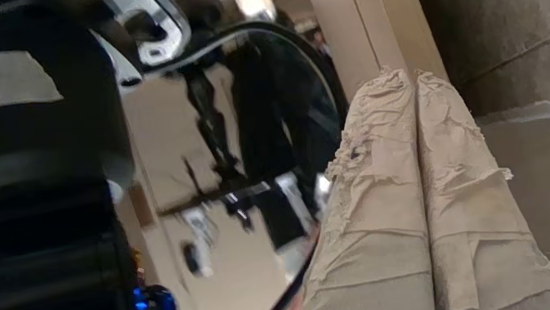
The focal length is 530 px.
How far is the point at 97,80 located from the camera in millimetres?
259

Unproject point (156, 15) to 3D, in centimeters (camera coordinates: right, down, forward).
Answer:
(-6.3, -7.6, 29.5)

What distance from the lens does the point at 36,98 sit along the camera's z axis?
0.238m

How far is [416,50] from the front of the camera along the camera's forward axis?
0.572 meters

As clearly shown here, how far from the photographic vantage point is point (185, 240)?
1863mm

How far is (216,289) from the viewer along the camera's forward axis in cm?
188.2

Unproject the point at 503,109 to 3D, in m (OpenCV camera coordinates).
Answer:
(0.305, -0.060, 0.663)

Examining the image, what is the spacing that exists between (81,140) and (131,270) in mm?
60

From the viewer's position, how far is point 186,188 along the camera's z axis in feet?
5.966

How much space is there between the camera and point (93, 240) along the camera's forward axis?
0.239m

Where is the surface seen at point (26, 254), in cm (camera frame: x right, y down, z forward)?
(-9.7, 3.9, 23.1)

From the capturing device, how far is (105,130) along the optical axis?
253 millimetres

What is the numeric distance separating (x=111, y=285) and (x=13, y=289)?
0.034m

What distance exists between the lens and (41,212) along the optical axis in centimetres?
24.0

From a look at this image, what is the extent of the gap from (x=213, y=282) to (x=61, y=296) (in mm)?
1696
